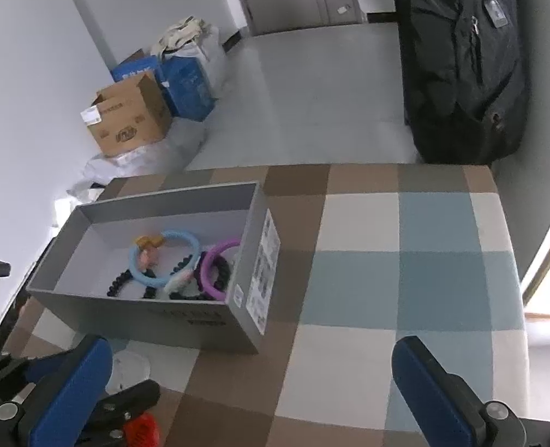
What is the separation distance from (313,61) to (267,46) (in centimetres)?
56.0

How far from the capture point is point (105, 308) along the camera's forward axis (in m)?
0.193

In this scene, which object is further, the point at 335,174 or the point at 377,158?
the point at 377,158

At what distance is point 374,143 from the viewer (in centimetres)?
103.4

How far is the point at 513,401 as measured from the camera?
0.441 feet

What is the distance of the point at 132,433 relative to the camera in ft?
0.563

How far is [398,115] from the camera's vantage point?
1115 millimetres

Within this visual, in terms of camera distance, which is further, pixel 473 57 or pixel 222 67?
pixel 222 67

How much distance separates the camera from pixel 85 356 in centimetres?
8.3

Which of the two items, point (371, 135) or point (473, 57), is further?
point (371, 135)

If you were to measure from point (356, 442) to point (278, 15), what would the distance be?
2.582 m

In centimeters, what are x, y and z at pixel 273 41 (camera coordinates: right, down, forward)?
(0.7, -125.4, 208.4)

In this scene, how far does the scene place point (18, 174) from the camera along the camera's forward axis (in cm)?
85.4

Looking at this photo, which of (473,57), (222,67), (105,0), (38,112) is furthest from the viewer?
(222,67)

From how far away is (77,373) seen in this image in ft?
0.246

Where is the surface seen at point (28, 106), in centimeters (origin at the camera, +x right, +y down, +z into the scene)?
(-81.3, -40.9, 85.5)

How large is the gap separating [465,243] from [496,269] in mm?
31

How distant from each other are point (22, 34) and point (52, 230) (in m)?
0.716

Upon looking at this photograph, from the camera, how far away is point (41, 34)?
836mm

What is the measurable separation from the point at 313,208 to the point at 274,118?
3.540ft

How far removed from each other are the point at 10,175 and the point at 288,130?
986 mm

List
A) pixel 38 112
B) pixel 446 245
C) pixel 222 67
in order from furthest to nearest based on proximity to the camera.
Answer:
pixel 222 67, pixel 38 112, pixel 446 245

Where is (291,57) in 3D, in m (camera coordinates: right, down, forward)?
(0.104, -0.959, 1.773)
